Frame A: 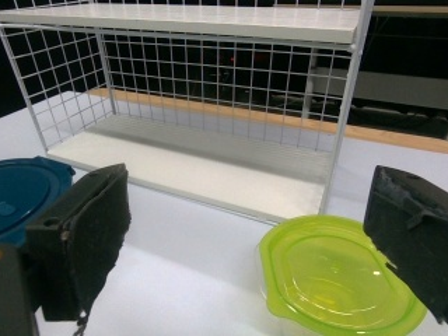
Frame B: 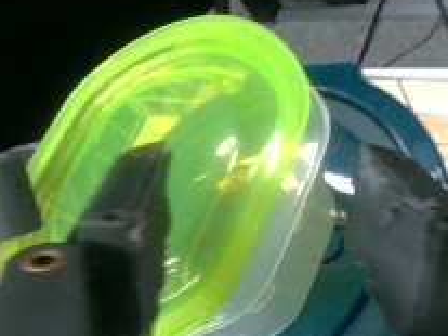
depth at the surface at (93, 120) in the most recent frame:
0.179 m
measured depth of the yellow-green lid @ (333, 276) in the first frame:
0.210 m
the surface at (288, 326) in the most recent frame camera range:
0.148 m
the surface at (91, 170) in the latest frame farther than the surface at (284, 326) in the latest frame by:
0.032 m
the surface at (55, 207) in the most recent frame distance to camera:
0.184 m
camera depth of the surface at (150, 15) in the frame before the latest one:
0.292 m
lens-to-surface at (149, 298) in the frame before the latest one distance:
0.257 m
